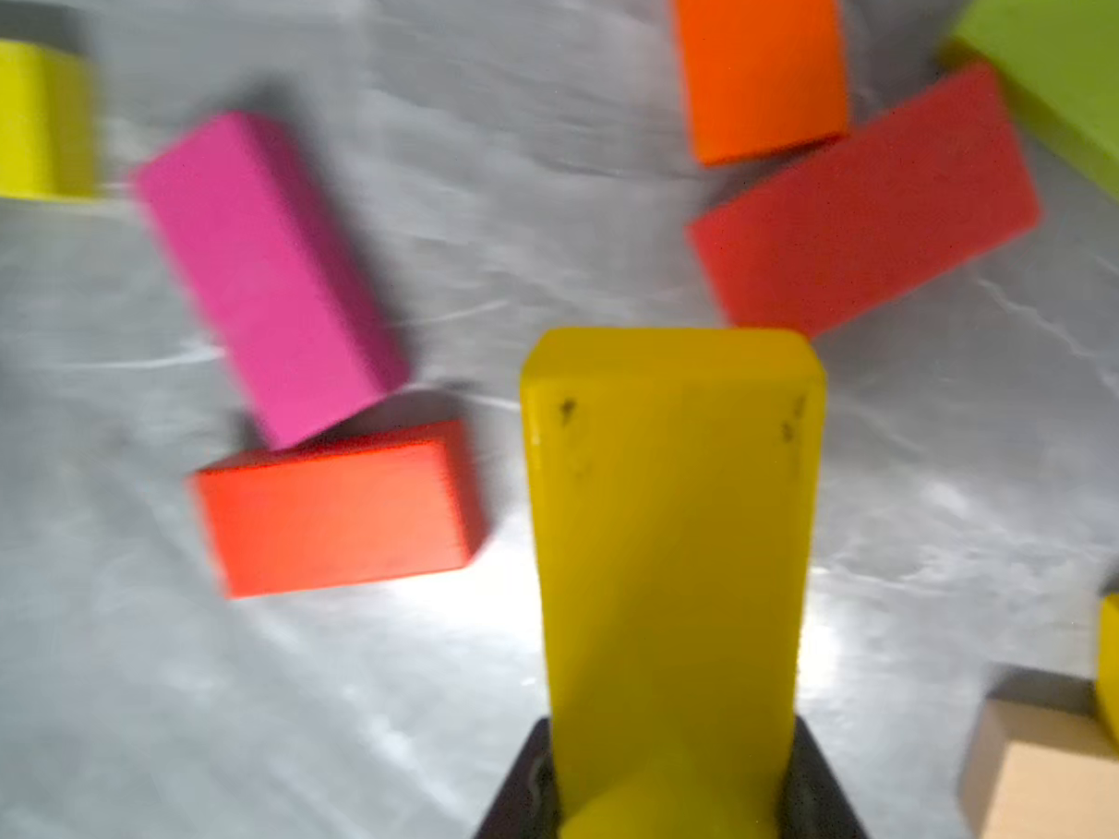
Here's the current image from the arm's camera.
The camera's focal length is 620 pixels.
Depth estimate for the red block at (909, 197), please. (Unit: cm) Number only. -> 11.6
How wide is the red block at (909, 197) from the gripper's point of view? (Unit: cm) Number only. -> 2.9
